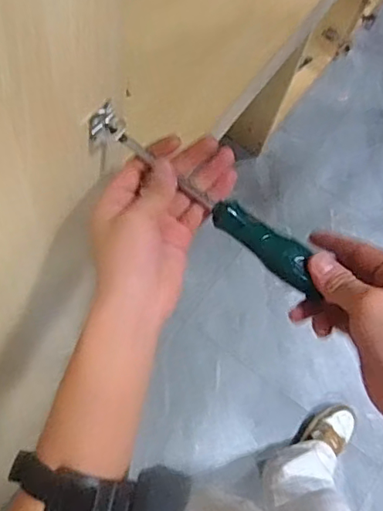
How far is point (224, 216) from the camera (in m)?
0.38
